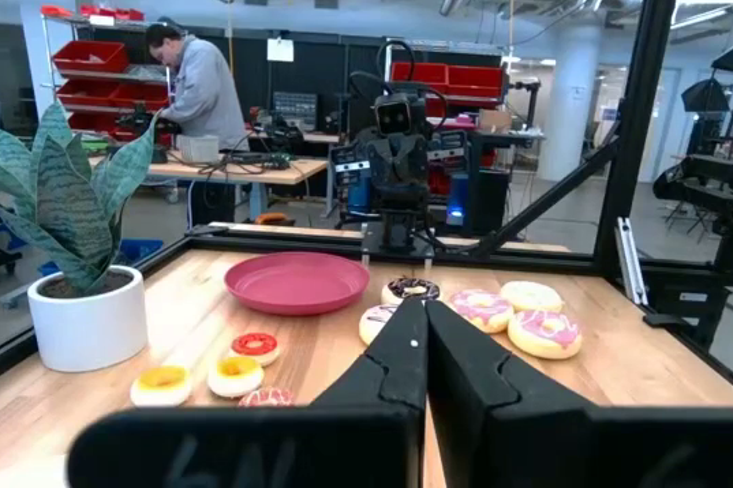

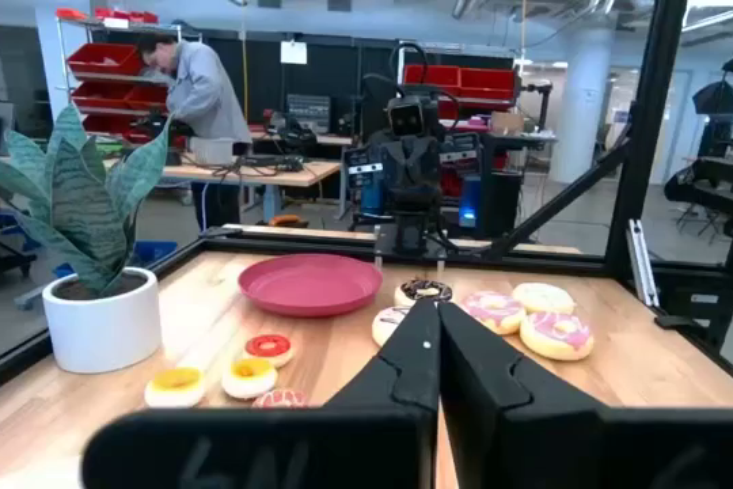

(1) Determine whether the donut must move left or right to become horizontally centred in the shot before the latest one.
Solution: left
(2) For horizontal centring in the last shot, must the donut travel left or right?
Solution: left
